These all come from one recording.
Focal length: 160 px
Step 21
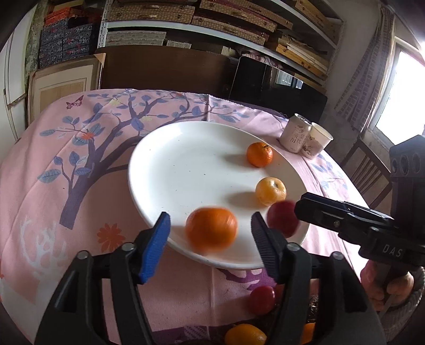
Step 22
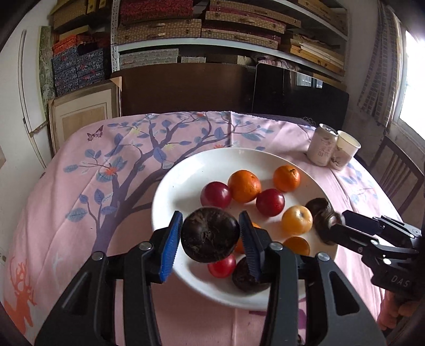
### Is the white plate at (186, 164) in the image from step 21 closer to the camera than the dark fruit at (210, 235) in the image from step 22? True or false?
false

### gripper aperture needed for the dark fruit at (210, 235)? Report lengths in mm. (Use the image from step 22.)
40mm

